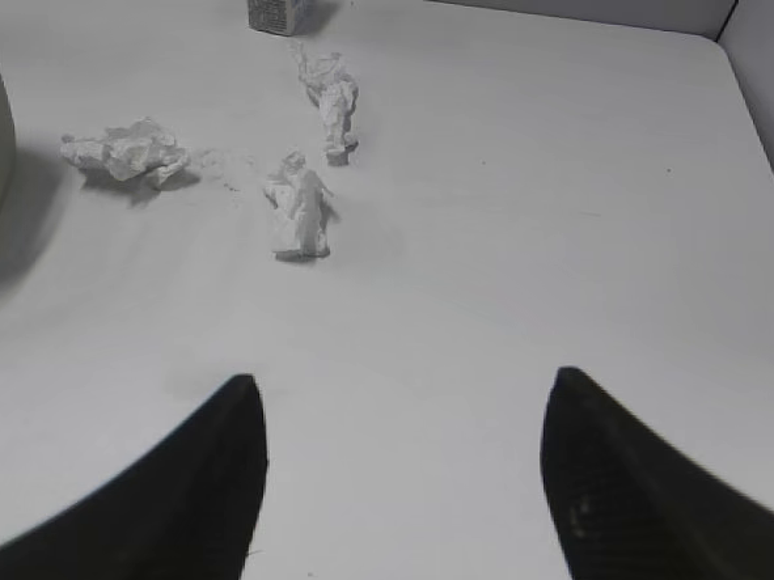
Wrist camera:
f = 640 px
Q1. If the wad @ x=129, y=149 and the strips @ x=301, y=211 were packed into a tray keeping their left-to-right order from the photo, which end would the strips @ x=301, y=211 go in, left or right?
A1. right

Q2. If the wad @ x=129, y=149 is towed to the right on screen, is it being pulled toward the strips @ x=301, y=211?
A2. yes

